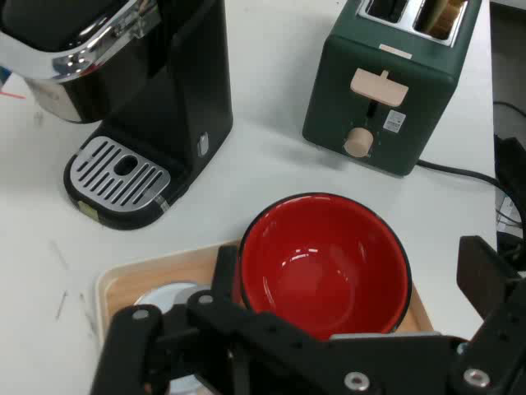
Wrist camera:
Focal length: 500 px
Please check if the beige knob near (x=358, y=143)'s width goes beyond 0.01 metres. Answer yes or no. yes
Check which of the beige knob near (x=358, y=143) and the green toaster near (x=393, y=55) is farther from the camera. beige knob
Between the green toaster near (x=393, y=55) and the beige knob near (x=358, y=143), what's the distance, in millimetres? 104
